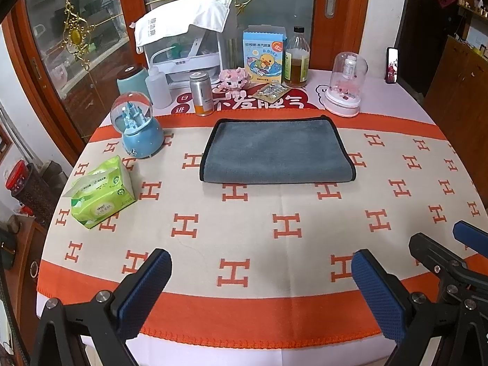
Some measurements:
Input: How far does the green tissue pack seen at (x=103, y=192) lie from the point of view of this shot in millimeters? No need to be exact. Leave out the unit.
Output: 318
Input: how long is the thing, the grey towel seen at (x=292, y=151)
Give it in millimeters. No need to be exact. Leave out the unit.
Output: 291
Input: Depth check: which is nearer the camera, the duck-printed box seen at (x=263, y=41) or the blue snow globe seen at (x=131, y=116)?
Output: blue snow globe
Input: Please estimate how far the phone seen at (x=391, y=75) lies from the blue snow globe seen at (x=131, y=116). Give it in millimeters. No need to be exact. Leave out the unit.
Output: 921
